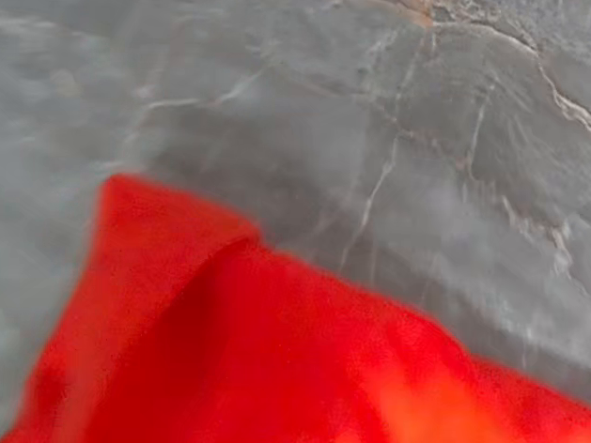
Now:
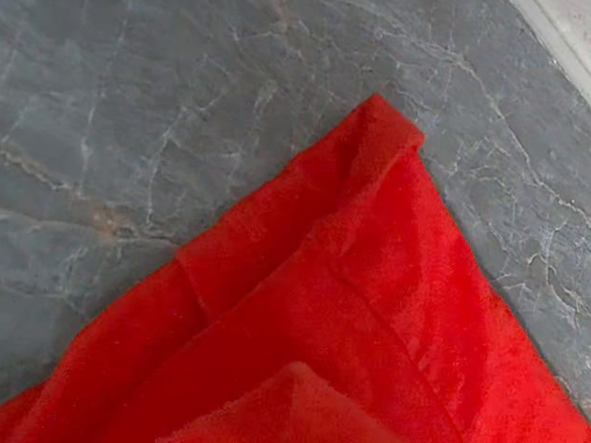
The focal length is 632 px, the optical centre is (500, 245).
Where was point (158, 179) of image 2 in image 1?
out of view
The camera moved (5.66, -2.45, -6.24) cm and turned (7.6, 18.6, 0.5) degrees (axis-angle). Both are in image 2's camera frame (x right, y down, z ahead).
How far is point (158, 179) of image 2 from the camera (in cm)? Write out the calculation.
In image 1: out of view, so can't triangulate
Estimated depth ~ 19.7 cm
